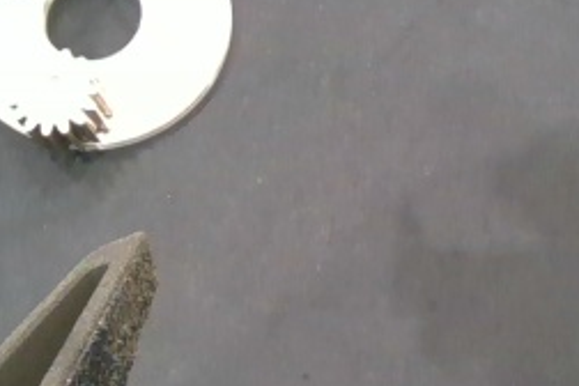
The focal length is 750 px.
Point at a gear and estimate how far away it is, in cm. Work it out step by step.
Position in the image: (65, 113)
Edges: (40, 141), (95, 77)
Size in the image = √((95 − 40)² + (141 − 77)²) = 84 px
Real size ≈ 4.1 cm
Depth = focal length × real size ÷ size in the image = 750 × 4.1 ÷ 84 = 36.6 cm
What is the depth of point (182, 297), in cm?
36.0
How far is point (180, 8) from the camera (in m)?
0.377
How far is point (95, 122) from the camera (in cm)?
36.1
